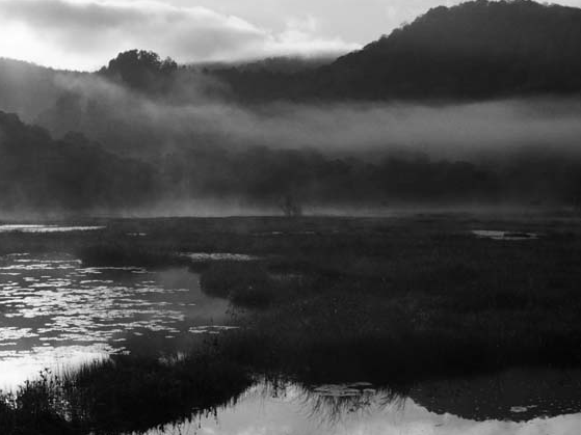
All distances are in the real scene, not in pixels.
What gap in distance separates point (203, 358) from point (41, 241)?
2184 inches

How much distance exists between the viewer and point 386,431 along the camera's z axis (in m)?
15.5

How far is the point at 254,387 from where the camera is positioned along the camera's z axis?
19.0 m

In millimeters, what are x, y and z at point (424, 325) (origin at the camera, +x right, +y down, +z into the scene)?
(4341, 3513, 24007)

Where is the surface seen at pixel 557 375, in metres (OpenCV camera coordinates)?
(7.19, 4.27, 20.17)

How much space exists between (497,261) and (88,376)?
107 ft

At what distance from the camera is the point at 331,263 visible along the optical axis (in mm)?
47160

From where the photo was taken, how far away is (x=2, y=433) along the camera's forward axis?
1359 centimetres

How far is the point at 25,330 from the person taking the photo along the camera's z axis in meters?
25.9

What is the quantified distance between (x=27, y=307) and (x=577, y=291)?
23.6m

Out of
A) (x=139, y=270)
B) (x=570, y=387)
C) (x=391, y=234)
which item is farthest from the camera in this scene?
(x=391, y=234)

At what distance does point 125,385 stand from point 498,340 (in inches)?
462

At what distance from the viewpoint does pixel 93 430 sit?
49.5 ft

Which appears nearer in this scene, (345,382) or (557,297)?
(345,382)

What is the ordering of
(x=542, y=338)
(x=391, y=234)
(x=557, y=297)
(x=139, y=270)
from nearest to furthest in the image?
(x=542, y=338)
(x=557, y=297)
(x=139, y=270)
(x=391, y=234)

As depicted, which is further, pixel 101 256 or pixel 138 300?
pixel 101 256

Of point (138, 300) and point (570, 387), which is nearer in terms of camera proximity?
point (570, 387)

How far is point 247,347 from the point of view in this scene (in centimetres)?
2198

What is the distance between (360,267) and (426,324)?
18.8 meters

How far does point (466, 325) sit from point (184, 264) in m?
31.0

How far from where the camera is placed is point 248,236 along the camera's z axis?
7670cm

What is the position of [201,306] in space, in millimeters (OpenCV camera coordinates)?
(-3967, 3968, 32188)

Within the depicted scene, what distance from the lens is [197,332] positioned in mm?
25142
